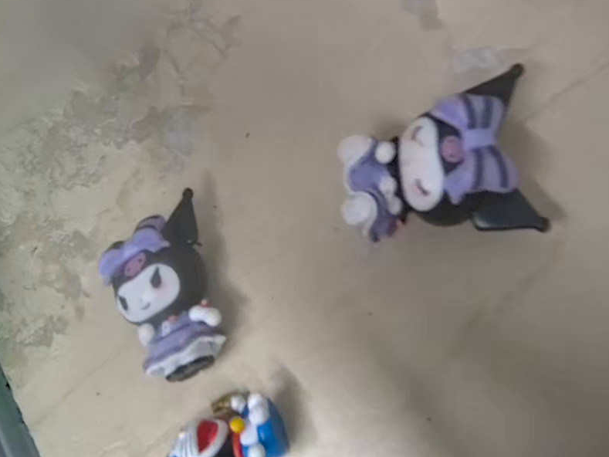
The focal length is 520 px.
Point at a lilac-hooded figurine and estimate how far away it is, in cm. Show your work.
Location: (151, 269)
Opposite edges: (143, 220), (180, 380)
Span in the image = sqrt((180 - 143)**2 + (380 - 220)**2) = 164 px
Actual span ~ 5.9 cm
Distance from the camera = focal length * actual span / span in the image = 520 * 5.9 / 164 = 18.7 cm
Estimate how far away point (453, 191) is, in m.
0.154
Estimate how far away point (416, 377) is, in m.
0.178
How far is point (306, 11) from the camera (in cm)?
23.5
